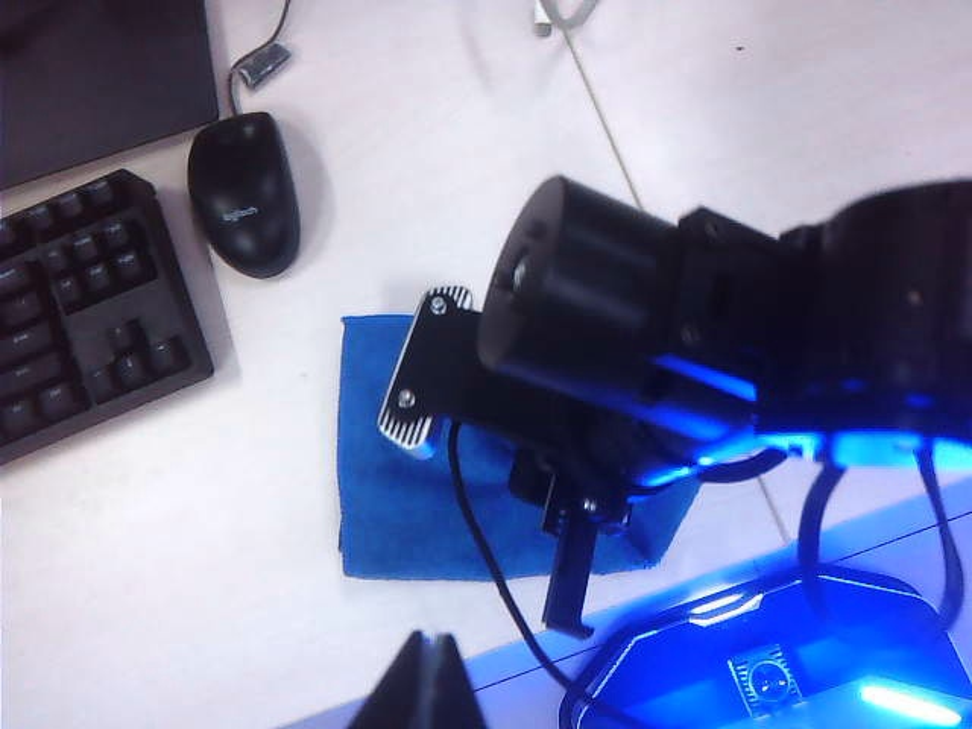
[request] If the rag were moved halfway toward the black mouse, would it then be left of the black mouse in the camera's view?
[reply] no
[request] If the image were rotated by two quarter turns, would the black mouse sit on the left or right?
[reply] right
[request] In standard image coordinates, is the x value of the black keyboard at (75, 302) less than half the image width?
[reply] yes
